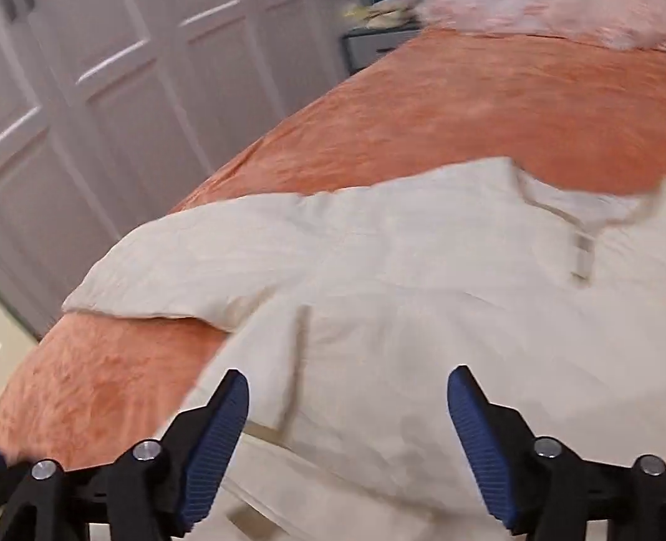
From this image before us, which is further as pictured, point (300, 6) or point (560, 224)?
point (300, 6)

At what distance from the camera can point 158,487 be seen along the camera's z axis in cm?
6.4

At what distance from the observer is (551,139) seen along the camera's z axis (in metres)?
0.432

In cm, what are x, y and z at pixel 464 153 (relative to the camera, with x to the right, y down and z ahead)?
(16.7, -15.1, 45.9)

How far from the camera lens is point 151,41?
0.941m

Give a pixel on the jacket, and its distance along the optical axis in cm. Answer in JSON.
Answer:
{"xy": [471, 341], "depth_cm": 24.7}

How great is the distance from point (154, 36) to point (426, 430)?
125.7 centimetres

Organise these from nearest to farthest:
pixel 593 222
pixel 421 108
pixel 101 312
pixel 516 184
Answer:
1. pixel 593 222
2. pixel 516 184
3. pixel 101 312
4. pixel 421 108

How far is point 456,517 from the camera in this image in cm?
16.8

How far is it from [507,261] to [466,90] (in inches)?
18.60

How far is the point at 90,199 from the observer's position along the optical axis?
93.9 centimetres

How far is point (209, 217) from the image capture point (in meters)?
0.446

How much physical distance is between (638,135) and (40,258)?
1334mm

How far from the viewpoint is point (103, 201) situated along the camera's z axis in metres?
0.977

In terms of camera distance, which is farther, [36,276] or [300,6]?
[300,6]

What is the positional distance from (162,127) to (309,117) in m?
0.641

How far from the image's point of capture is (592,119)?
1.462 feet

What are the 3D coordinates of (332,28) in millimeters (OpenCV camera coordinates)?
(-13, -1122, 1534)
